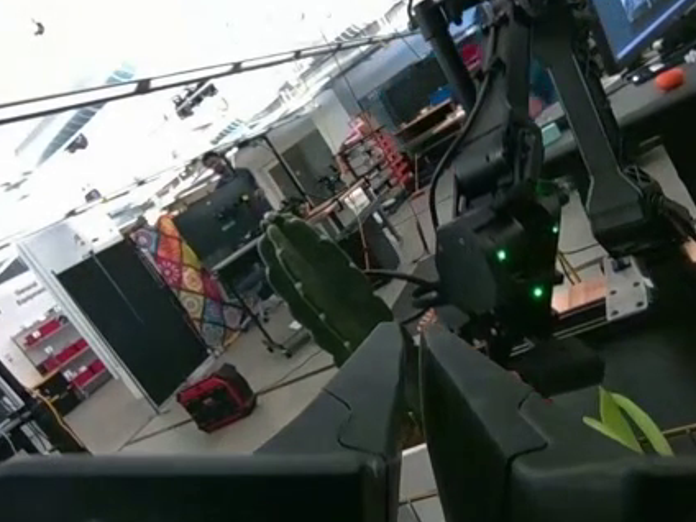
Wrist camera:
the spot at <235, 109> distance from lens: 5.5 meters
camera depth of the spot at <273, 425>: 3.4 meters
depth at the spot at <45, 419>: 3.2 meters
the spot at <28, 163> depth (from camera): 4.7 meters
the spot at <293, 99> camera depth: 5.5 meters
